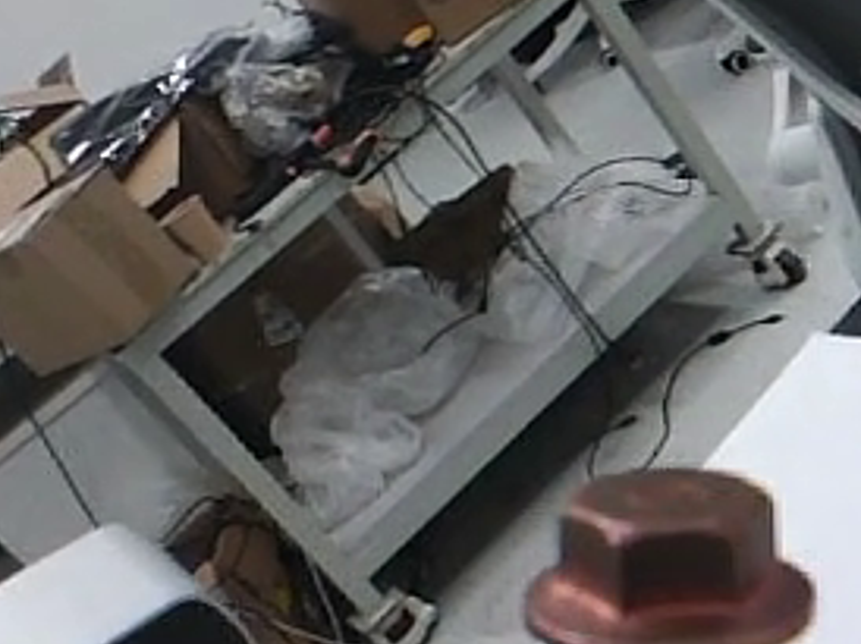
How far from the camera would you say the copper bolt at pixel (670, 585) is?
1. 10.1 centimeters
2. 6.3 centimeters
1
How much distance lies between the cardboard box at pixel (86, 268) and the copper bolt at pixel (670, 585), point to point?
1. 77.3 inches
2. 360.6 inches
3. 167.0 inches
1
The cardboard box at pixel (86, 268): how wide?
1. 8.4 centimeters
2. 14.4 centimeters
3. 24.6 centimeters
3
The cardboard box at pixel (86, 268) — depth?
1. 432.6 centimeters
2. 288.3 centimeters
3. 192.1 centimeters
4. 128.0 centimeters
3
